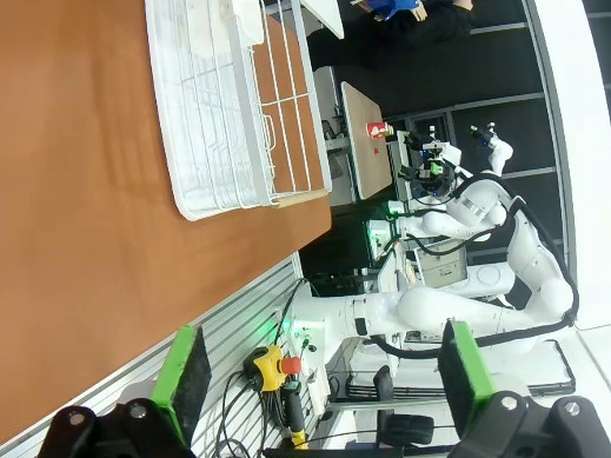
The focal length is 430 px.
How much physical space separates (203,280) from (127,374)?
0.576 ft

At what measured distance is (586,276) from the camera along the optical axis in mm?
3969

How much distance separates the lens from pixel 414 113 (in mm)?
4699

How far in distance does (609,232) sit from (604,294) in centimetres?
71.4

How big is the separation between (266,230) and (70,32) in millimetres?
527

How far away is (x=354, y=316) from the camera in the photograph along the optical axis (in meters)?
1.049

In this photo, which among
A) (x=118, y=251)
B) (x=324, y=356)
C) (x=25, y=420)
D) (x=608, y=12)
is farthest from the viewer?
(x=608, y=12)

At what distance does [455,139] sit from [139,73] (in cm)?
454.0

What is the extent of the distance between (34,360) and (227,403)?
50.0 cm

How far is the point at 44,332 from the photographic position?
1.099 feet

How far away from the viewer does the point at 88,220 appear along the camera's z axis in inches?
16.24

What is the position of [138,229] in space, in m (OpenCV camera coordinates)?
(-0.201, 0.001, 0.488)

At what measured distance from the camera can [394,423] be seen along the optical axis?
258.1 cm

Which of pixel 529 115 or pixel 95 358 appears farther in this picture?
pixel 529 115

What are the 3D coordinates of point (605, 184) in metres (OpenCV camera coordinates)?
(3.200, -0.457, 3.756)

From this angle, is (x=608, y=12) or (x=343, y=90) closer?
(x=343, y=90)

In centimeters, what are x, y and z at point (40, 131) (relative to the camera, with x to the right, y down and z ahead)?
(-26.2, -9.4, 35.8)

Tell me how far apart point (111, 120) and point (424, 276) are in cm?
305.9

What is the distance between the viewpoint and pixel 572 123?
12.431ft

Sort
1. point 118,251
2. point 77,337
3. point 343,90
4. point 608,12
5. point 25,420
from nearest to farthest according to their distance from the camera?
point 25,420 → point 77,337 → point 118,251 → point 343,90 → point 608,12

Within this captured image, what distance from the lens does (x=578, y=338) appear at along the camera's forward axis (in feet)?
12.290

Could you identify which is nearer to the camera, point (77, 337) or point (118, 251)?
point (77, 337)

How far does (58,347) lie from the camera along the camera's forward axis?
0.347 meters
